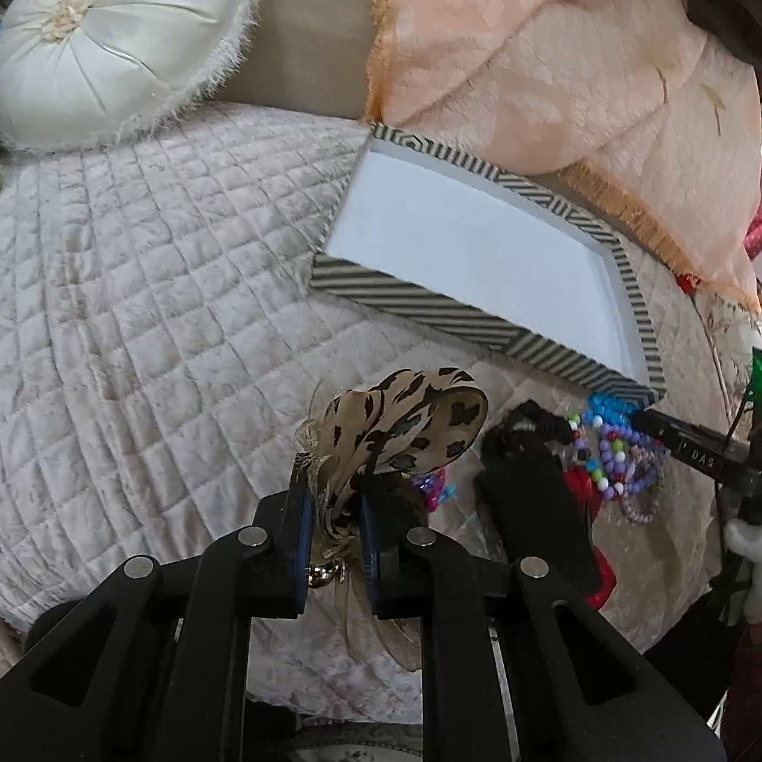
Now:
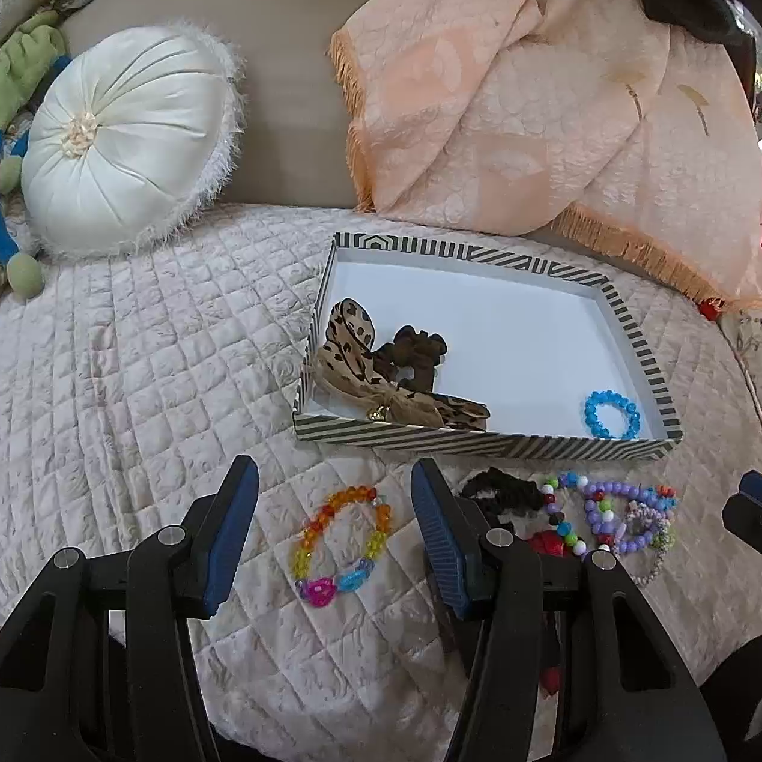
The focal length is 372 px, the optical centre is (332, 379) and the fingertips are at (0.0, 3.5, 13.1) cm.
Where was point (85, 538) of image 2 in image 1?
[76, 492]
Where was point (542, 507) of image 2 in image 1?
[571, 442]
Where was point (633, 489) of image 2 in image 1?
[635, 435]
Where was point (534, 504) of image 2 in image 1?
[565, 439]
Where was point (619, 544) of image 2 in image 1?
[628, 483]
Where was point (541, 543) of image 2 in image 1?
[575, 476]
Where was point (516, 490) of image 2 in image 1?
[551, 425]
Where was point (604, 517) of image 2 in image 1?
[616, 458]
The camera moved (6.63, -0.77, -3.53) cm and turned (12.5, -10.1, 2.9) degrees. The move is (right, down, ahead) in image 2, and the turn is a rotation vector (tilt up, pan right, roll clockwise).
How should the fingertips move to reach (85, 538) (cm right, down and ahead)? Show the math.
Same point in image 1: (76, 492)
Lens distortion: too large to triangulate
Depth by eye ≈ 20.3 cm
Right of the camera ≈ -17.5 cm
Down from the camera ≈ 11.3 cm
Offset = (right, down, depth) − fingertips = (-17.5, 11.3, 20.3) − (0.0, 3.5, 13.1) = (-17.5, 7.8, 7.2) cm
Would closing now pinch that exact spot? no
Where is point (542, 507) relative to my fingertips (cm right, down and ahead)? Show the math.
Same point in image 1: (571, 442)
Lens distortion: too large to triangulate
Depth by eye ≈ 21.1 cm
Right of the camera ≈ 14.2 cm
Down from the camera ≈ 8.6 cm
Offset = (right, down, depth) − fingertips = (14.2, 8.6, 21.1) − (0.0, 3.5, 13.1) = (14.2, 5.1, 8.0) cm
Would closing now pinch that exact spot? no
